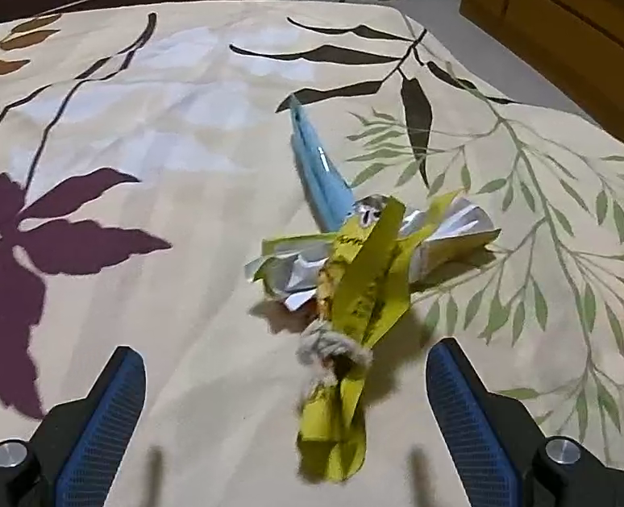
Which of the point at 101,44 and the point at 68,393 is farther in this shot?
the point at 101,44

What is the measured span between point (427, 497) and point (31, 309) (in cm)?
14.6

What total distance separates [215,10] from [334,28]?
111 millimetres

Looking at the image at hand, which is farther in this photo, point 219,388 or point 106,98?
point 106,98

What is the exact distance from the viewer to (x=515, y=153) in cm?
23.7

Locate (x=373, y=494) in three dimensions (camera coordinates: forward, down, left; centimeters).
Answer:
(12.8, 6.8, -1.8)

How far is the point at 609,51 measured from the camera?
4.060ft

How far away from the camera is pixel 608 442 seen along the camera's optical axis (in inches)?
5.32

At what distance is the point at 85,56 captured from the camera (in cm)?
32.0

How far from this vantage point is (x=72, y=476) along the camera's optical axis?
0.226ft

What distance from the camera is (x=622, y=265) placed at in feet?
0.609

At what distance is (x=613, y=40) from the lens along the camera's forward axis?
120.8 cm

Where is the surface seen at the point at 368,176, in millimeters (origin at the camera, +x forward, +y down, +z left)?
(215, -33, -25)

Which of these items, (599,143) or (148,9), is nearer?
(599,143)

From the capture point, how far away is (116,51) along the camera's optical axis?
12.85 inches

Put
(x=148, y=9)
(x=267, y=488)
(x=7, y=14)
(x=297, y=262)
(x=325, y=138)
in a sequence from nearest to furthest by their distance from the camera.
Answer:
(x=267, y=488) → (x=297, y=262) → (x=325, y=138) → (x=148, y=9) → (x=7, y=14)

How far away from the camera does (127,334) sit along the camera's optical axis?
0.510 ft

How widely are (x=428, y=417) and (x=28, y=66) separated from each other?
0.364 metres

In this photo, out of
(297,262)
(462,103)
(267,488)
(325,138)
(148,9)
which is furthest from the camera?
(148,9)

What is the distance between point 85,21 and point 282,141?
0.286 meters

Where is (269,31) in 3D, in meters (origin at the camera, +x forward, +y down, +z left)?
(0.352, -0.170, 0.031)

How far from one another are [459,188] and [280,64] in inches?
6.26

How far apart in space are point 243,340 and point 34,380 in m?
0.072
